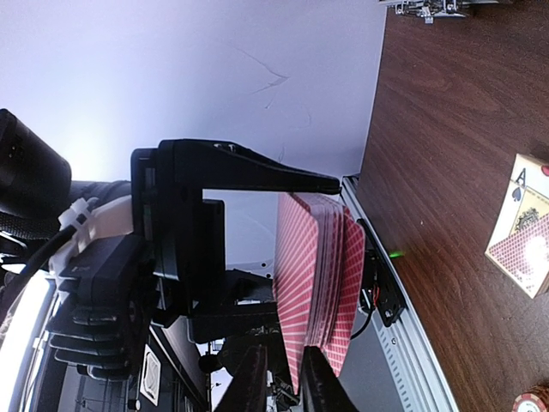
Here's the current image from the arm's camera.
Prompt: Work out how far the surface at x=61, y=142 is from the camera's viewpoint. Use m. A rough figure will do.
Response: 0.48 m

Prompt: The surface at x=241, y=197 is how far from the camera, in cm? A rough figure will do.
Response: 61 cm

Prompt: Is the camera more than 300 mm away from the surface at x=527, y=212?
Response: No

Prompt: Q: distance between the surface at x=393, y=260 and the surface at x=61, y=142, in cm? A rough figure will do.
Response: 67 cm

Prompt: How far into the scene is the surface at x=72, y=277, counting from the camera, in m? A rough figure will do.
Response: 0.06 m

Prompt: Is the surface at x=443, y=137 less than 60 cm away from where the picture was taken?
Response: Yes

